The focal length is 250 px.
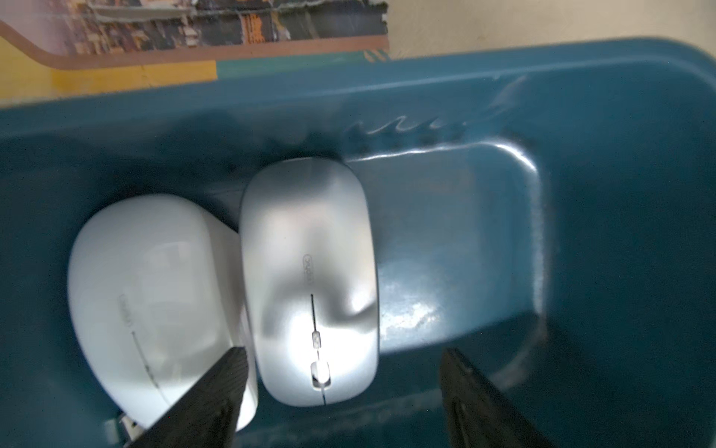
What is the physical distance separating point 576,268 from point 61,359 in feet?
0.724

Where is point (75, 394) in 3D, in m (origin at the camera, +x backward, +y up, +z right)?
(-0.094, -0.063, -0.102)

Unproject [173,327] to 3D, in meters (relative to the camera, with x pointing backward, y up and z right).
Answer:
(-0.086, -0.036, -0.060)

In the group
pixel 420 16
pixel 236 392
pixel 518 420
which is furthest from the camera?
pixel 420 16

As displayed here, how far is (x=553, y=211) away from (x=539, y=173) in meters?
0.020

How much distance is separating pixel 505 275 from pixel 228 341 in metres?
0.139

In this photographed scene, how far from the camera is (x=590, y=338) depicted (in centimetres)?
12.3

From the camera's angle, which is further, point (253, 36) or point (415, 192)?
point (415, 192)

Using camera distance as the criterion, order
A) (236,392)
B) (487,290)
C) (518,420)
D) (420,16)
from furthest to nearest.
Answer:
(487,290) > (420,16) > (236,392) > (518,420)

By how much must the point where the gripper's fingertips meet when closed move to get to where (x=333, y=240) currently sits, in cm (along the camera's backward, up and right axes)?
(-0.3, 4.2, -0.5)

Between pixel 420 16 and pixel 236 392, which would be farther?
pixel 420 16

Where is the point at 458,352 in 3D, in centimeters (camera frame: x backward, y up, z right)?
(-8.8, -4.5, 4.0)

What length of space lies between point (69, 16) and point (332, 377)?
15.3 cm

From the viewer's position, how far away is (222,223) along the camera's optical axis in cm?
11.0

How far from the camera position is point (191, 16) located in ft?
0.283

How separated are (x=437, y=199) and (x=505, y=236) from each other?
0.142ft

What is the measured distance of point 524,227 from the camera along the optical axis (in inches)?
5.26

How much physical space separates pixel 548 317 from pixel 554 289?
18 mm

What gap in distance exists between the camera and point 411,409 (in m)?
0.143

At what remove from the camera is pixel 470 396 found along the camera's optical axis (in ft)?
0.245

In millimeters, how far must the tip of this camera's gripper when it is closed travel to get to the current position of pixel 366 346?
14

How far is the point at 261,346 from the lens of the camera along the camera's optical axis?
10.0 centimetres

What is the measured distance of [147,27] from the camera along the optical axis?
0.085 m

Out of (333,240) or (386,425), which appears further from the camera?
(386,425)

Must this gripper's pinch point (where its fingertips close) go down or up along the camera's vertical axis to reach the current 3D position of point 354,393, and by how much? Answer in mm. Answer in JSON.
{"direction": "down", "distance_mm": 22}

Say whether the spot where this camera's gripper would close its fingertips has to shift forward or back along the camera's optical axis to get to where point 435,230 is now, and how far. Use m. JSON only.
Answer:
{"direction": "forward", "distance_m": 0.032}

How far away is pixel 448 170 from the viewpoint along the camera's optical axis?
0.123 m
